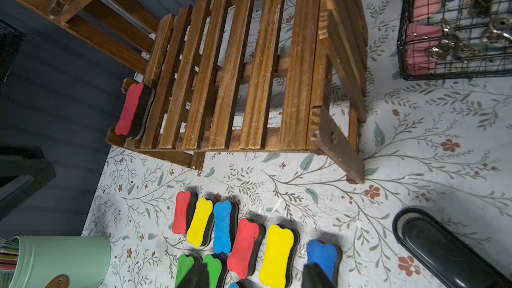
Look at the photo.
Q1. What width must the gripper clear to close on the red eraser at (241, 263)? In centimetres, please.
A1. 3.6 centimetres

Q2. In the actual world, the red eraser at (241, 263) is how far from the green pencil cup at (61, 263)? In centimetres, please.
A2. 38.7 centimetres

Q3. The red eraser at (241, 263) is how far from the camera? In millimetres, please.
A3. 315 millimetres

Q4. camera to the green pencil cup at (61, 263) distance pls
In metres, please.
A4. 0.444 metres

